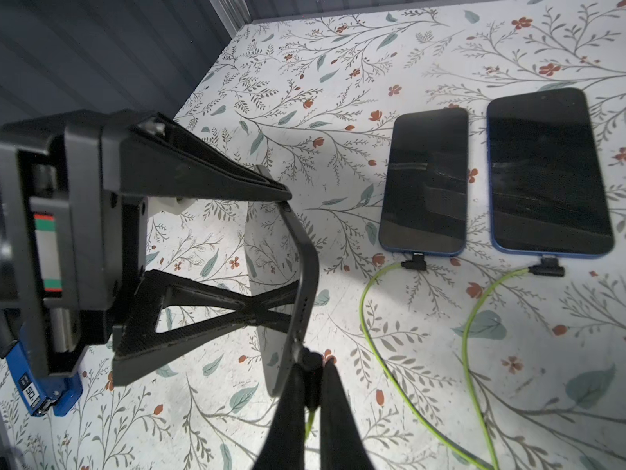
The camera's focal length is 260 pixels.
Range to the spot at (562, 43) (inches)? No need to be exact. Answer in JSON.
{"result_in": 10}

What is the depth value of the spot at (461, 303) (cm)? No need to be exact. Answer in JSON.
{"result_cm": 20}

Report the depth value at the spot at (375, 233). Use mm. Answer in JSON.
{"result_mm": 254}

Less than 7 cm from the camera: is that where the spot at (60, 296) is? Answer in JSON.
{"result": false}

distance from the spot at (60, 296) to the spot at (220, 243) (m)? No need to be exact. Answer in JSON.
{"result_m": 0.22}

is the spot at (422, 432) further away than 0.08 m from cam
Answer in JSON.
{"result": true}

